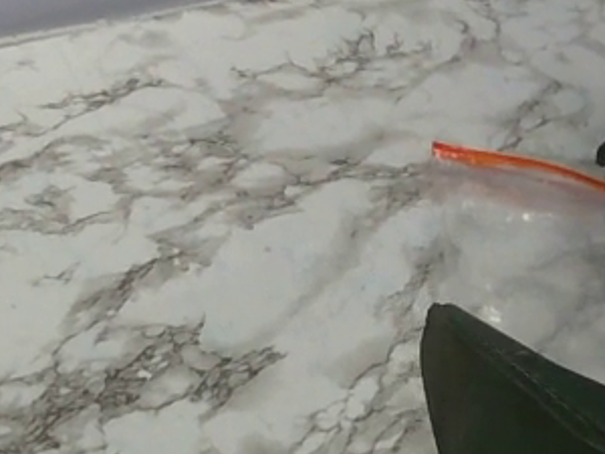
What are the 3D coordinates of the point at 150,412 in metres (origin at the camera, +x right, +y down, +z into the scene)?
(-0.091, 0.111, 0.464)

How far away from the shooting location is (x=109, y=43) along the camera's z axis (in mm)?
642

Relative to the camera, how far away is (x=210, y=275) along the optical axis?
532 millimetres

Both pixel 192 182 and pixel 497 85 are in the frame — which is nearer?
pixel 192 182

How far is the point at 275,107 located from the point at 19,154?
0.207 meters

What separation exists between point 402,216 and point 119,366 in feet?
0.804

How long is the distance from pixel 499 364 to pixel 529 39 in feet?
2.372

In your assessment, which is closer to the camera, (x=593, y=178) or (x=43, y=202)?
(x=43, y=202)

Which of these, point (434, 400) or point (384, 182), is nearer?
point (434, 400)

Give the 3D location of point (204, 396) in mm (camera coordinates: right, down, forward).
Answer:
(-60, 103, 479)

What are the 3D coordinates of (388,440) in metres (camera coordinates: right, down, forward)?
(0.052, 0.132, 0.494)

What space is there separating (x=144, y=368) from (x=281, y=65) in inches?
12.15

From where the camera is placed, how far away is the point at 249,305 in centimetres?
52.6

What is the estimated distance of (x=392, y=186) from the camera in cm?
62.2

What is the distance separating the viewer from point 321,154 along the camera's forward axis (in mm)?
625

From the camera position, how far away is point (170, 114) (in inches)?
24.07

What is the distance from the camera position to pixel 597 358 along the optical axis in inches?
22.59

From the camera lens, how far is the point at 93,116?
59.1cm

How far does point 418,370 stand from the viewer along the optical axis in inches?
20.86

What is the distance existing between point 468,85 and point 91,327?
1.339ft

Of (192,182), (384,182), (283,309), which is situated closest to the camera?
(283,309)

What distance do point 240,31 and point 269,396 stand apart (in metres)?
0.342

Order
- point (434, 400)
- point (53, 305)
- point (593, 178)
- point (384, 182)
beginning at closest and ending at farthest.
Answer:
1. point (434, 400)
2. point (53, 305)
3. point (384, 182)
4. point (593, 178)
